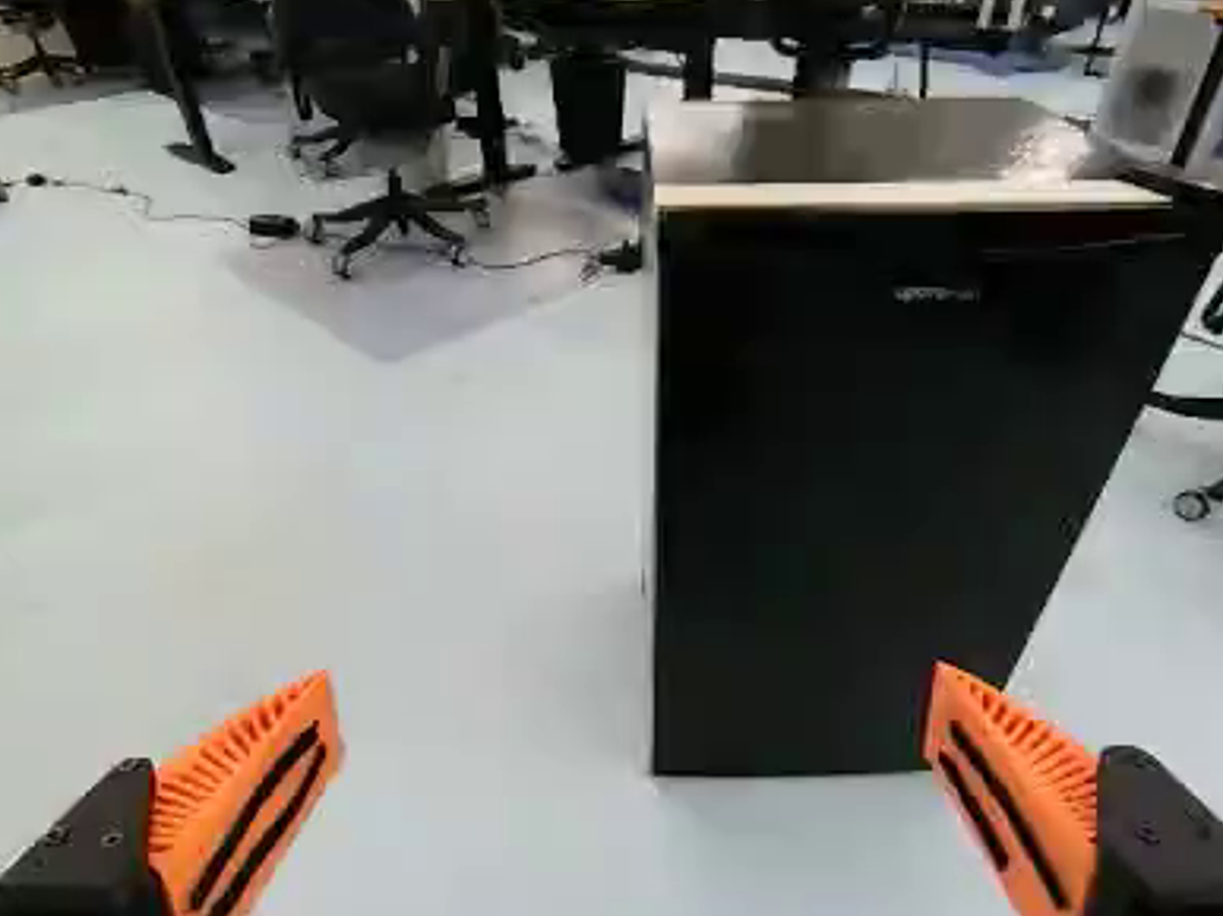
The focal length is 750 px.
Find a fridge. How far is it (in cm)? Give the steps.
Location: (937, 446)
Edges: (653, 438), (1131, 435)
Apparent size = sqrt((1131 - 653)^2 + (438 - 435)^2) = 478 px
Physical size ≈ 46.2 cm
Distance = focal length * physical size / apparent size = 750 * 46.2 / 478 = 72.5 cm
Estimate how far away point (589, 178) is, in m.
3.275
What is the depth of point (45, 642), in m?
1.291
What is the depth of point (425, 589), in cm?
137.8
